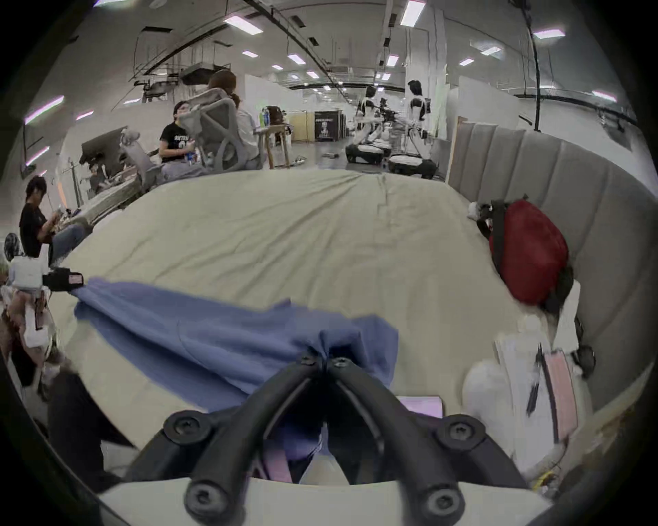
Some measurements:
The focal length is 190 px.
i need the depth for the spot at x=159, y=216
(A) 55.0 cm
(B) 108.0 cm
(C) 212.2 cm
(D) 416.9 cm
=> A
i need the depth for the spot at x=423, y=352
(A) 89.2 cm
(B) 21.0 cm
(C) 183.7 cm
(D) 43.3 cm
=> B
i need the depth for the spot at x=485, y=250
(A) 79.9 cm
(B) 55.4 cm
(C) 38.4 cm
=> C
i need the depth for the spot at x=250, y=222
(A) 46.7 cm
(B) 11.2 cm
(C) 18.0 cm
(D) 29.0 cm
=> A
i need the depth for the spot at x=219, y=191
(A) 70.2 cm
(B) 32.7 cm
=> A
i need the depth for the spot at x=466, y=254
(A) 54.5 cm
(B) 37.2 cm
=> B
